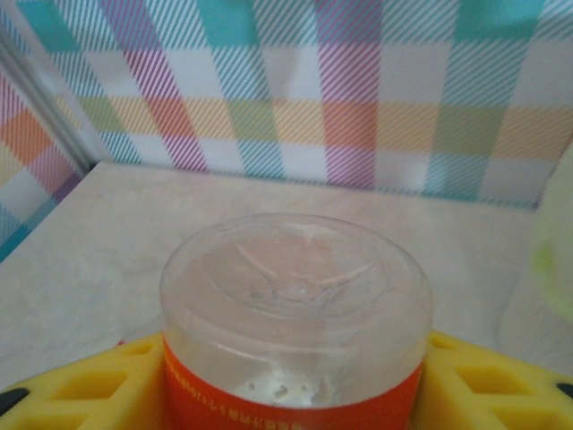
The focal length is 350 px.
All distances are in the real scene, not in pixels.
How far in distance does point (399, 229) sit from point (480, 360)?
524 millimetres

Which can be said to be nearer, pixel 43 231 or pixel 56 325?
pixel 56 325

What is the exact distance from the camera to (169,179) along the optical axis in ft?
2.475

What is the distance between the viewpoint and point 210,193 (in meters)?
0.704

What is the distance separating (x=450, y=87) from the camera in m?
0.483

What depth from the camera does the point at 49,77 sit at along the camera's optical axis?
705 mm

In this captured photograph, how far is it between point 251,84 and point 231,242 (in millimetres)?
527

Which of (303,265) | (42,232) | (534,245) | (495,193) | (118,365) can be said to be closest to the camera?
(118,365)

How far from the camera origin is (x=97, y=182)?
786 millimetres

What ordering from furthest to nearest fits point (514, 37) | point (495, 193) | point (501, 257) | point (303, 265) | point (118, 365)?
1. point (495, 193)
2. point (501, 257)
3. point (514, 37)
4. point (303, 265)
5. point (118, 365)

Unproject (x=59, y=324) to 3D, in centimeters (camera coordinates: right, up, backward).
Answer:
(-35.0, -17.0, -54.7)

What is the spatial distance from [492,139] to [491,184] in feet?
0.294

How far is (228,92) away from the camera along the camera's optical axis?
0.601 metres

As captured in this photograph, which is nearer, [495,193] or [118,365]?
[118,365]

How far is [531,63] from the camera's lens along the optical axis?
1.419 feet

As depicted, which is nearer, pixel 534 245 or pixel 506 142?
pixel 534 245

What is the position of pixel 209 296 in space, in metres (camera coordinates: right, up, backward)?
(-0.015, -0.017, -0.074)

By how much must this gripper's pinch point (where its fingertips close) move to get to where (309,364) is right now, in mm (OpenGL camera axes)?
(3, 10, 32)

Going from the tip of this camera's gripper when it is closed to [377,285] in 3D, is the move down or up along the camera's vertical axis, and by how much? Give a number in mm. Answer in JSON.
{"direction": "up", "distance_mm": 18}

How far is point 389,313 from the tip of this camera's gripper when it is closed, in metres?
0.031

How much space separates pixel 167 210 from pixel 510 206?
617 mm

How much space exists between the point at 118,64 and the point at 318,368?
708mm

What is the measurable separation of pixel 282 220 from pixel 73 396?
2.71 inches

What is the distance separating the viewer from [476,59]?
17.61 inches

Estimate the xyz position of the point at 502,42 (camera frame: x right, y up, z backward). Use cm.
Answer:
(26.9, 21.2, -42.5)

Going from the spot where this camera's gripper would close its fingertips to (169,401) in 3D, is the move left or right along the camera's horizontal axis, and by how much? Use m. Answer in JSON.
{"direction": "left", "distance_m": 0.027}

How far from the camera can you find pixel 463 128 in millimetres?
522
